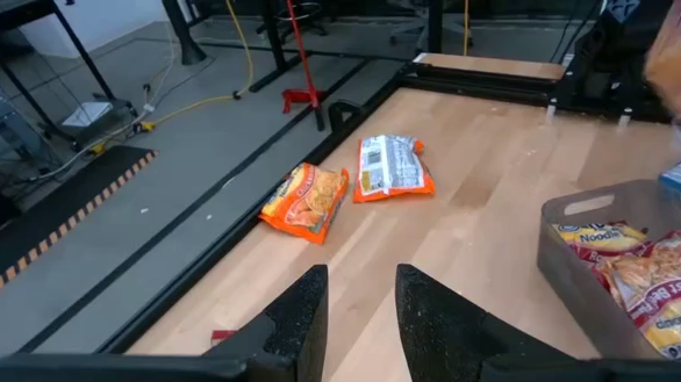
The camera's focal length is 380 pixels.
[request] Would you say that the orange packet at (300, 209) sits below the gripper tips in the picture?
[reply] No.
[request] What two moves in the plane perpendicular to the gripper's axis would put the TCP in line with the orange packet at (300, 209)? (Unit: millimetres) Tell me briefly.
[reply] Shift 48 mm to the left and 129 mm down.
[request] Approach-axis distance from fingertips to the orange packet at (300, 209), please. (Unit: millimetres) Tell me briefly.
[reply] Roughly 425 mm.
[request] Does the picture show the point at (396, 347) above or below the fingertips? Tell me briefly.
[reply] The point at (396, 347) appears below the fingertips in the picture.
